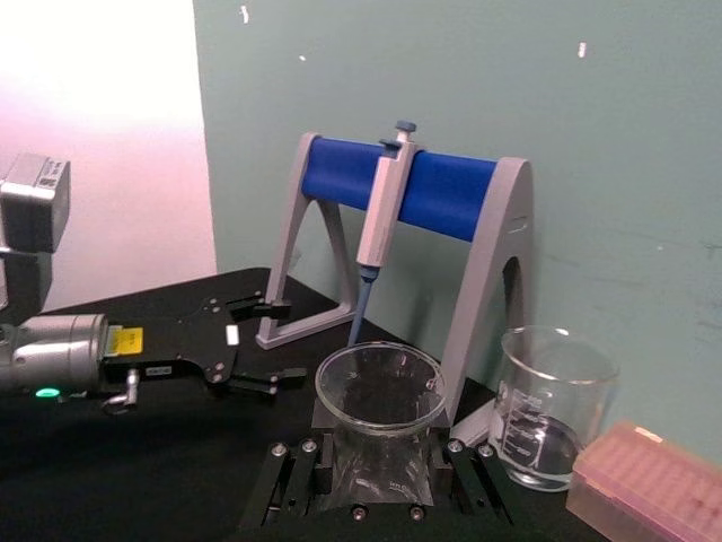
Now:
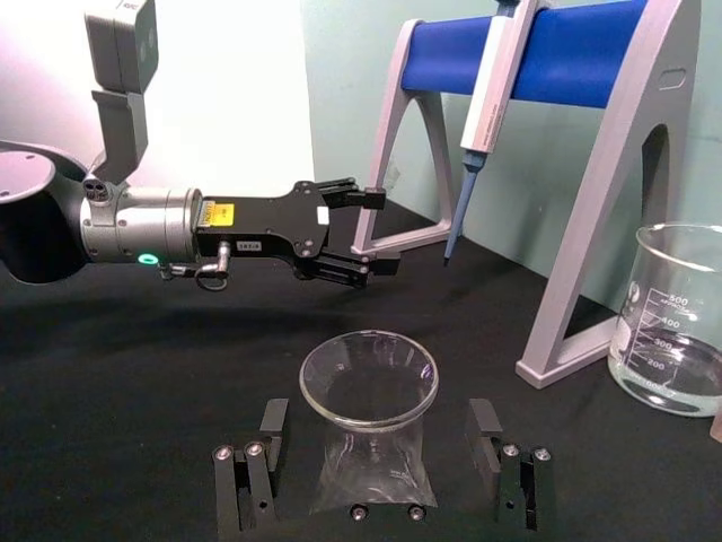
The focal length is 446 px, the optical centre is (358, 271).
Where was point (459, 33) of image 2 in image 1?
[352, 156]
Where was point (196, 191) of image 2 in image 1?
[103, 318]
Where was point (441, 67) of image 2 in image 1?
[337, 181]
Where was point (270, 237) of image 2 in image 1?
[180, 362]
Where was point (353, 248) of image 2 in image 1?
[259, 338]
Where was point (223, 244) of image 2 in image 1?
[132, 372]
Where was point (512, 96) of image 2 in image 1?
[399, 219]
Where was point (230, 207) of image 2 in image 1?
[139, 331]
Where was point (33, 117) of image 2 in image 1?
out of view
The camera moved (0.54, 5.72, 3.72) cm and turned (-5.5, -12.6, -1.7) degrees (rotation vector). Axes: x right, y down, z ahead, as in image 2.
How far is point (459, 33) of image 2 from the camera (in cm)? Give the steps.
Same point in image 1: (352, 156)
Lens distortion: small
Without the rotation = (352, 156) rotated by (5.5, 12.6, 1.7) degrees = (457, 107)
Shift in y = 107 − 33 = 74 px
Pixels from centre = 107 − 271 = -164 px
Depth = (focal length × move down − pixels from centre × move ahead) / shift = (446 × 5.72 − (-164) × 3.72) / 74 = (2551.12 − (-610.08)) / 74 = 3161.2 / 74 = 42.7 cm
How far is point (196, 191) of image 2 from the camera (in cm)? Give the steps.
Same point in image 1: (103, 318)
Lens distortion: small
Without the rotation = (103, 318) rotated by (5.5, 12.6, 1.7) degrees = (221, 267)
Shift in y = 267 − 191 = 76 px
Pixels from centre = 267 − 271 = -4 px
Depth = (focal length × move down − pixels from centre × move ahead) / shift = (446 × 5.72 − (-4) × 3.72) / 76 = (2551.12 − (-14.88)) / 76 = 2566 / 76 = 33.8 cm
